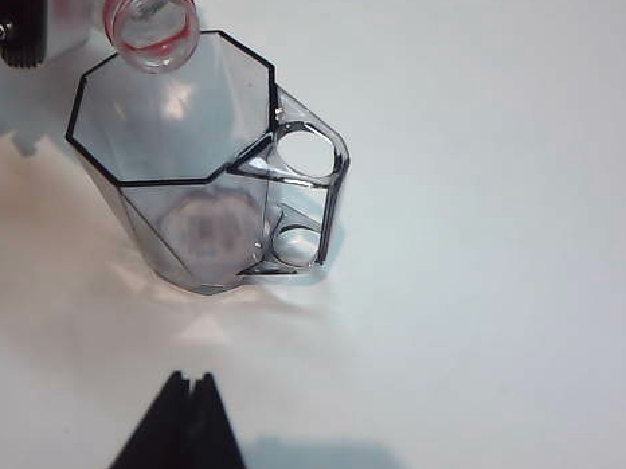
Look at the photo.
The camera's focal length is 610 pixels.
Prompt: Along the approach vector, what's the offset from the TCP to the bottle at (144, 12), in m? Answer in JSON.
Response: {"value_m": 0.151}

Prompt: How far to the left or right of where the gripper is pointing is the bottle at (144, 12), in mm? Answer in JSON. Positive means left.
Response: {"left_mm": 33}

